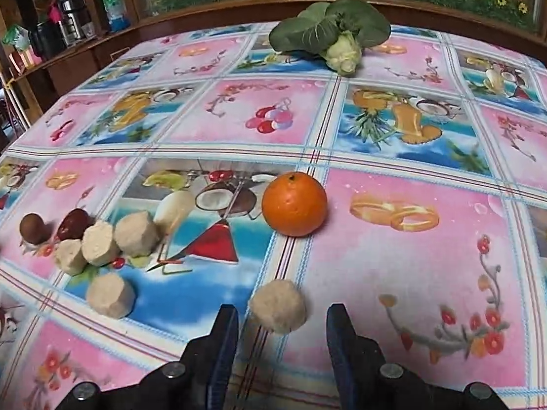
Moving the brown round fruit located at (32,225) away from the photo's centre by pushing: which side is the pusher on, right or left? right
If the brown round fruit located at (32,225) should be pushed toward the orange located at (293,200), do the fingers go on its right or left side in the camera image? left
